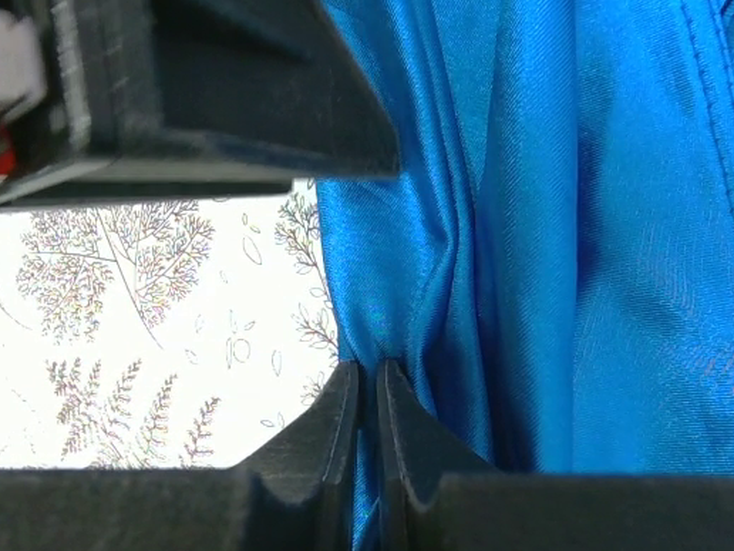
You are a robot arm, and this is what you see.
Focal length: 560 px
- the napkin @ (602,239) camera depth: 0.13 metres.
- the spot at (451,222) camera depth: 0.14 metres.
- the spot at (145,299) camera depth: 0.20 metres.
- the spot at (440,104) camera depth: 0.15 metres.
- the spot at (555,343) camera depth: 0.13 metres.
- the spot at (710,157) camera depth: 0.12 metres.
